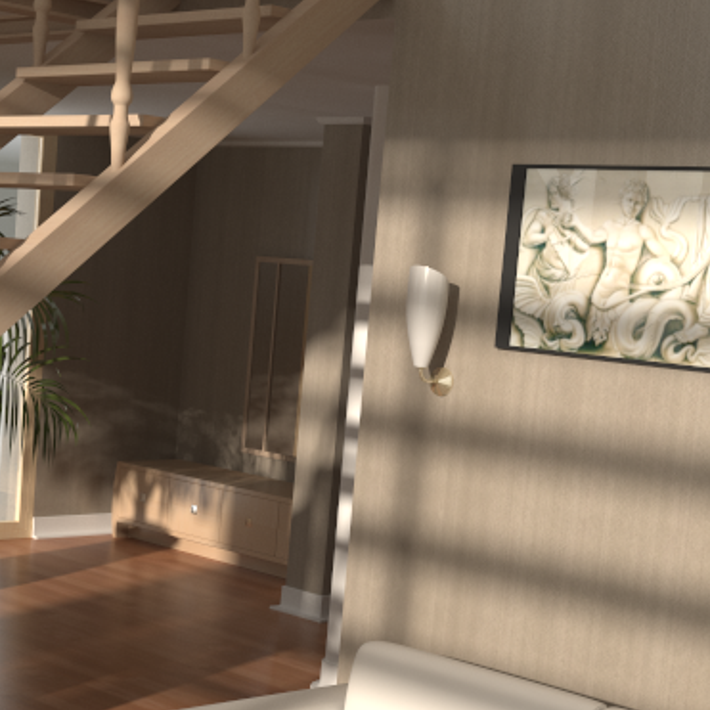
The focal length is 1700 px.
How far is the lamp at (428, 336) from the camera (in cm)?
464.5
